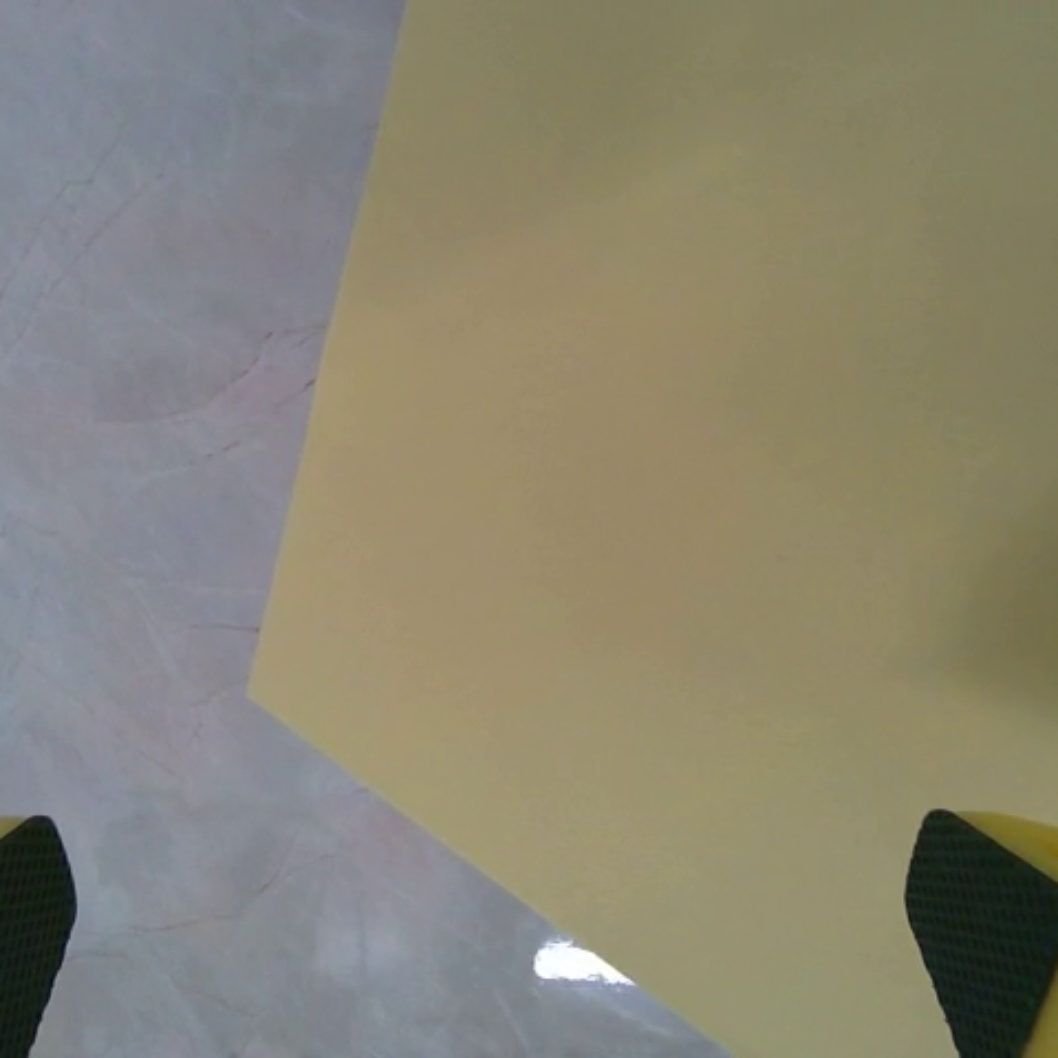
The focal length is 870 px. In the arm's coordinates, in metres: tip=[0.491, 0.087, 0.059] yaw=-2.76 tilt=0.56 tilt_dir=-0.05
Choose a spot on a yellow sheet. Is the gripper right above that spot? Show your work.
Yellow sheet: pixel (741, 512)
Spot straight below the gripper: (634, 700)
Offset right in the picture ~ 0.015 m
Offset up in the picture ~ 0.031 m
Picture right, in the arm's axes = (cos(yaw), sin(yaw)) = (cos(-2.76), sin(-2.76)) = (-0.928, -0.372)
Picture up, in the arm's axes = (-sin(yaw), cos(yaw)) = (0.372, -0.928)
Move = offset right * picture right + offset up * picture up = 0.015 * (-0.928, -0.372) + 0.031 * (0.372, -0.928) = (-0.002, -0.034) m
Target = tip + move = (0.491, 0.087) + (-0.002, -0.034) = (0.489, 0.053) m
Distance to move = sqrt((-0.002)**2 + (-0.034)**2) = 0.034 m
Lined up (within 0.02 m)? 0.034 >= 0.02, so no
